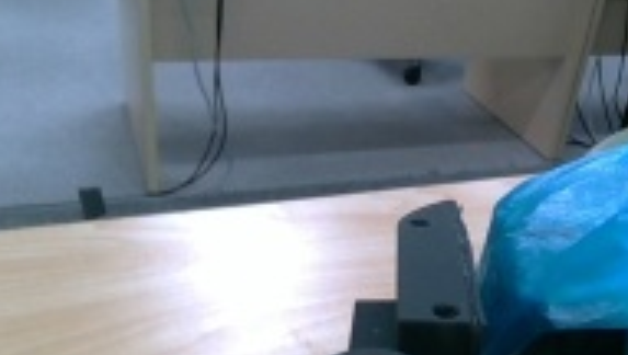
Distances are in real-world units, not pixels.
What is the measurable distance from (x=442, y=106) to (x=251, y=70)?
26.81 inches

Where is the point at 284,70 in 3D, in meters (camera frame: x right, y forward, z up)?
(-0.094, 2.618, 0.378)

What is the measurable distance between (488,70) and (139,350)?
219.9 centimetres

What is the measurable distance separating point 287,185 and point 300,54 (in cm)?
36.4

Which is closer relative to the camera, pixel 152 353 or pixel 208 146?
pixel 152 353

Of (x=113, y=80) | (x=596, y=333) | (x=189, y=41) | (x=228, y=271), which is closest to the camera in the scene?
(x=596, y=333)

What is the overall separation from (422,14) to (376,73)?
87.6 centimetres

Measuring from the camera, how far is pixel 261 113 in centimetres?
229.2

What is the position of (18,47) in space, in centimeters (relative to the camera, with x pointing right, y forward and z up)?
(-95.4, 252.9, 42.0)

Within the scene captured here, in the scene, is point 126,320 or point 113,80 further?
point 113,80

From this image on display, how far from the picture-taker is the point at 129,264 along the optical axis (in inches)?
18.02

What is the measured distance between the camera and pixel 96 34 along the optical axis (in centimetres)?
272.9

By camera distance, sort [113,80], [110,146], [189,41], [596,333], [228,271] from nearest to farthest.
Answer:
[596,333]
[228,271]
[189,41]
[110,146]
[113,80]

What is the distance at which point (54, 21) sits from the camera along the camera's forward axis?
9.175 feet

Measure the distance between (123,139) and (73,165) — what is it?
0.18 meters

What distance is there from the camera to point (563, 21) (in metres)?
1.94

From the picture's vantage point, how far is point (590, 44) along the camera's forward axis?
1969mm

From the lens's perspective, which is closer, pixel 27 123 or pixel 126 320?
pixel 126 320

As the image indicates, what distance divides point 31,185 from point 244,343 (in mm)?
1519

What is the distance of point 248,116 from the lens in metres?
2.25

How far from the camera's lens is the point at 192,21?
1610 millimetres

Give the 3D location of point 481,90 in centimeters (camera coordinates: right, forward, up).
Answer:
(59.5, 248.3, 30.7)

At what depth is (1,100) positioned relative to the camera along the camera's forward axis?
7.116ft
